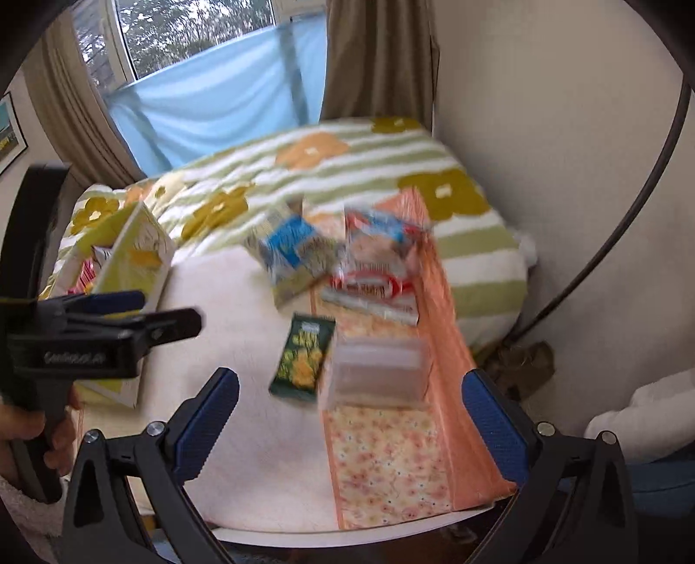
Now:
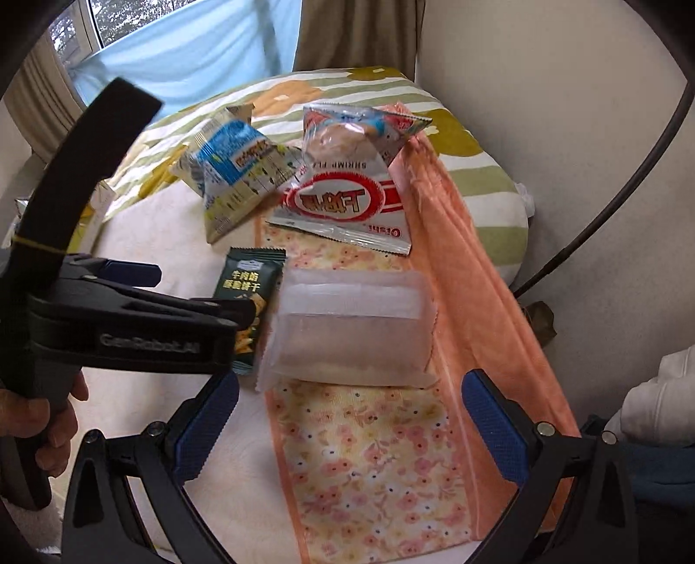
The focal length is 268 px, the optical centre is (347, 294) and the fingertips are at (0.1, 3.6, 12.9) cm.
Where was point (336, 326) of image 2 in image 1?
[369, 372]
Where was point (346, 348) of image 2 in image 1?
[375, 385]
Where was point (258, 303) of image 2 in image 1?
[317, 355]
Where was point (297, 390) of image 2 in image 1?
[343, 410]
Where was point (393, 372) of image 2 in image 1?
[403, 399]
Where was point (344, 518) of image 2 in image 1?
[368, 491]
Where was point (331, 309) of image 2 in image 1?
[366, 361]
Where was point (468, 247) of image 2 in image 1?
[448, 327]
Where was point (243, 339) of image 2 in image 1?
[308, 377]
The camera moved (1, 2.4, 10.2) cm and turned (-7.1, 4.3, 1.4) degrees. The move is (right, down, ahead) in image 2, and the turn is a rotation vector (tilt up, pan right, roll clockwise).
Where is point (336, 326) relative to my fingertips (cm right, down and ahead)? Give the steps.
Match in image 1: (369, 372)
Lens distortion: too large to triangulate
Depth by eye ≈ 14.6 cm
Right of the camera = (x - centre x) × depth / focal length = (336 - 347) × 14.6 / 268 = -0.6 cm
Down from the camera = (y - centre y) × depth / focal length = (326 - 294) × 14.6 / 268 = 1.7 cm
Offset = (right, down, depth) - fingertips = (-0.6, 1.7, 14.6) - (0.1, 3.6, 12.9) = (-0.7, -1.9, 1.7) cm
Would closing now pinch that exact spot? no
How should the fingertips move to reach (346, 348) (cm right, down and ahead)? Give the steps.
Match in image 1: (375, 385)
Lens distortion: too large to triangulate
Depth by eye ≈ 14.1 cm
Right of the camera = (x - centre x) × depth / focal length = (346 - 347) × 14.1 / 268 = -0.1 cm
Down from the camera = (y - centre y) × depth / focal length = (348 - 294) × 14.1 / 268 = 2.8 cm
Offset = (right, down, depth) - fingertips = (-0.1, 2.8, 14.1) - (0.1, 3.6, 12.9) = (-0.2, -0.8, 1.2) cm
Would closing now pinch that exact spot? maybe
